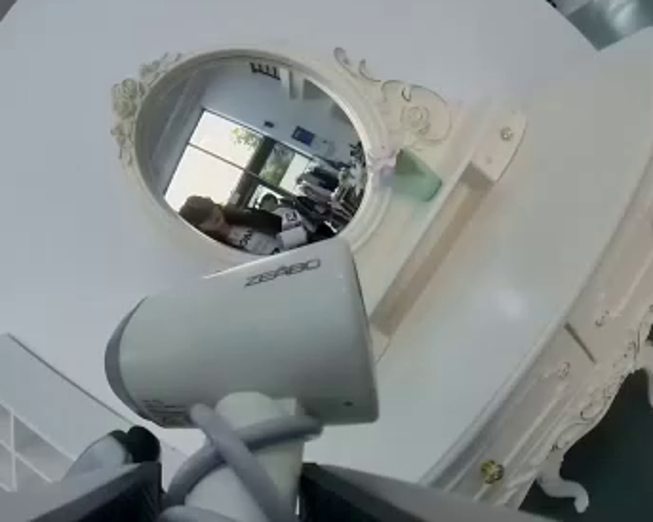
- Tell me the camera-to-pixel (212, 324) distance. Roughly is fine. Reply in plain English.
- 0.10 m or so.
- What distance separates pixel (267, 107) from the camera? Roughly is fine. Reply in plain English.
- 0.67 m from the camera.
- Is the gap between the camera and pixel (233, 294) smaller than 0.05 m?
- Nope.
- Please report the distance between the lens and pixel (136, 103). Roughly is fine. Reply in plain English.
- 0.57 m or so.
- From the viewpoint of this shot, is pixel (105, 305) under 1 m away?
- Yep.
